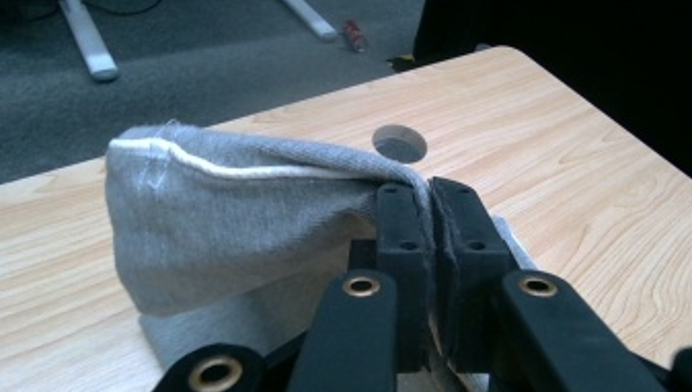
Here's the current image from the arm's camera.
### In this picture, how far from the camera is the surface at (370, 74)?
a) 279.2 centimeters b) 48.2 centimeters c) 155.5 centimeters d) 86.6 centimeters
c

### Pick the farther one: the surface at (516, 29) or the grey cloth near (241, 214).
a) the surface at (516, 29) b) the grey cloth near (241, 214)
a

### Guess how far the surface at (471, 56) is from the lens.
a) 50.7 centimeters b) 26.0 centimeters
a

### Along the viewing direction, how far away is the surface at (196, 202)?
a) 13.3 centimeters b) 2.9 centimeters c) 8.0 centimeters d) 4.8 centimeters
a

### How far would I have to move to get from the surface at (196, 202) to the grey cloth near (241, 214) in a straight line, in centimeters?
1.4 centimeters

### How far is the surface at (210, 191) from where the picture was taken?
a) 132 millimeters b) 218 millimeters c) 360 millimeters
a

